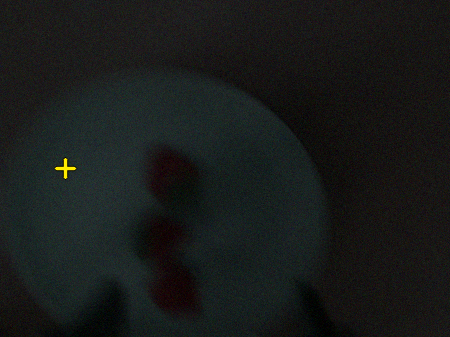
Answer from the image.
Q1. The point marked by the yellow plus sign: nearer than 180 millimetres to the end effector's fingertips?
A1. yes

